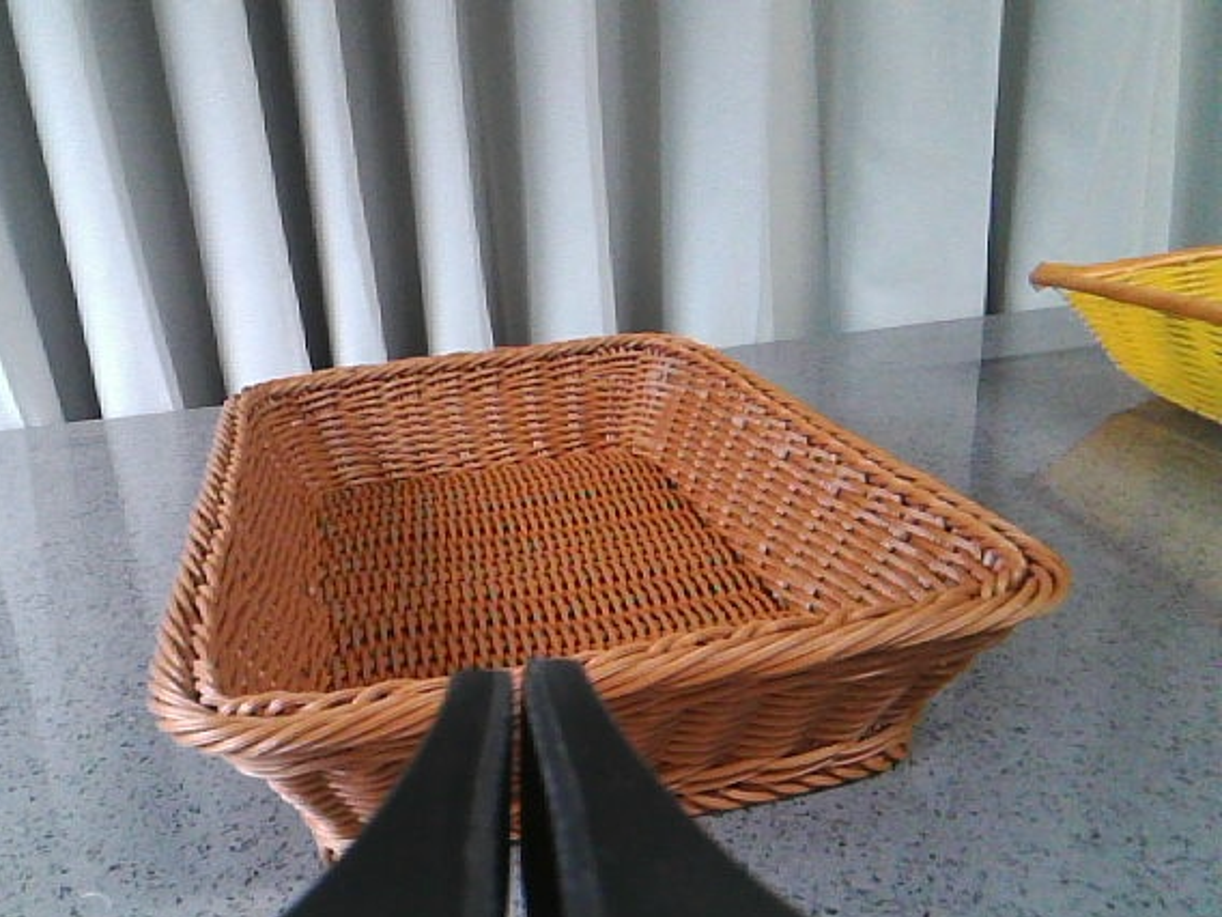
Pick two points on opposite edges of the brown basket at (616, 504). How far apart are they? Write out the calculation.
Physical span ≈ 24.0 cm
Opposite edges: (164, 625), (1022, 535)
Span in the image = √((1022 - 164)² + (625 - 535)²) = 863 px
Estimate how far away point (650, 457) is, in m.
0.535
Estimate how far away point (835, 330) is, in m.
0.815
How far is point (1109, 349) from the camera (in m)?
0.606
